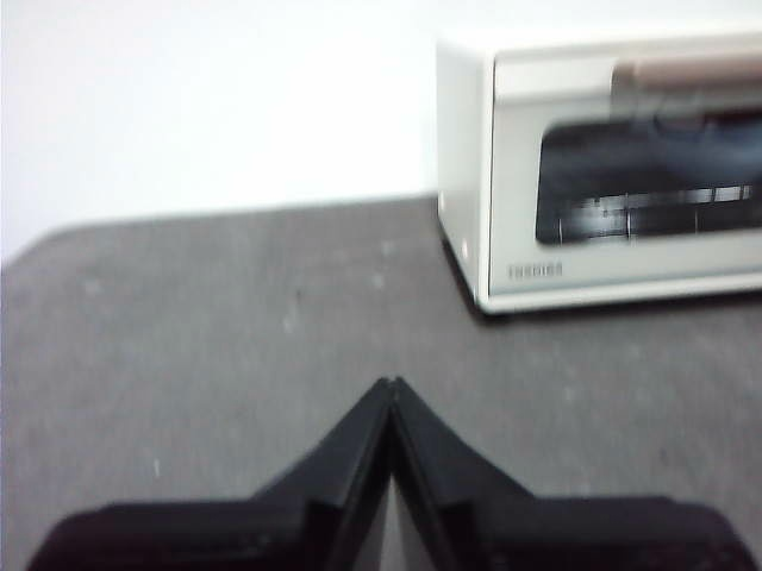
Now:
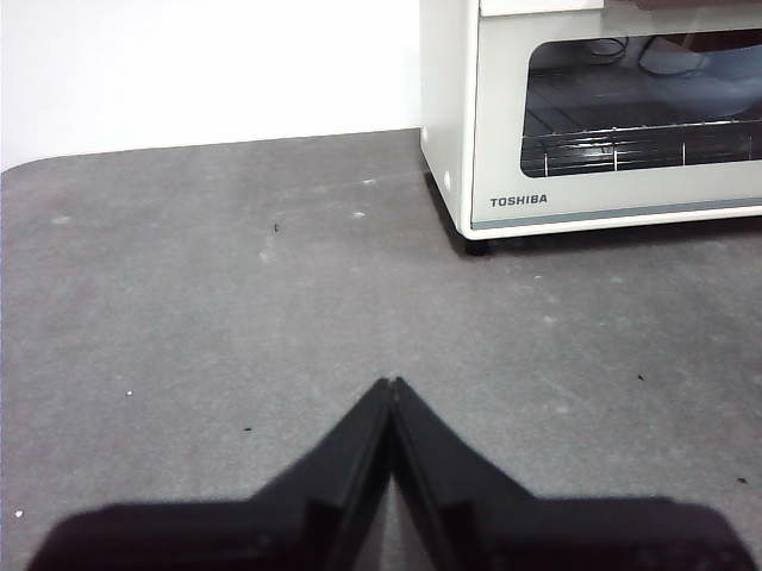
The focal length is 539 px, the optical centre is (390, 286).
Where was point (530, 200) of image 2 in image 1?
[546, 269]
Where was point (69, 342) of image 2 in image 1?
[98, 411]
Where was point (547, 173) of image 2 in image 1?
[561, 243]
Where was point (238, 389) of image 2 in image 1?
[260, 462]
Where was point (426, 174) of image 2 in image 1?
[444, 240]
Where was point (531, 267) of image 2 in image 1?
[549, 335]
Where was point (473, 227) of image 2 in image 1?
[491, 295]
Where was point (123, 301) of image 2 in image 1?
[150, 369]
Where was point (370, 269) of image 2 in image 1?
[390, 337]
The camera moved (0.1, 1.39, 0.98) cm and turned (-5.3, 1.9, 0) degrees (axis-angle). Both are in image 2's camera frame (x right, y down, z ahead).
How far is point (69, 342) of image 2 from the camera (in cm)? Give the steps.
Match in image 1: (98, 411)
Lens distortion: small
With the camera's turn undone = (98, 411) rotated by (5.3, -1.9, 0) degrees = (80, 361)
Disparity in y = 361 - 342 = 19 px
Pixels from centre = 361 - 286 = 75 px
Depth = (focal length * move down - pixels from centre * move ahead) / disparity = (539 * 1.39 - 75 * 0.98) / 19 = (749.21 - 73.5) / 19 = 675.71 / 19 = 35.6 cm
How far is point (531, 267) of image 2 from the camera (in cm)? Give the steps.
Match in image 1: (549, 335)
Lens distortion: small
With the camera's turn undone = (549, 335) rotated by (5.3, -1.9, 0) degrees = (529, 285)
Disparity in y = 285 - 267 = 18 px
Pixels from centre = 285 - 286 = -1 px
Depth = (focal length * move down - pixels from centre * move ahead) / disparity = (539 * 1.39 - (-1) * 0.98) / 18 = (749.21 - (-0.98)) / 18 = 750.19 / 18 = 41.7 cm
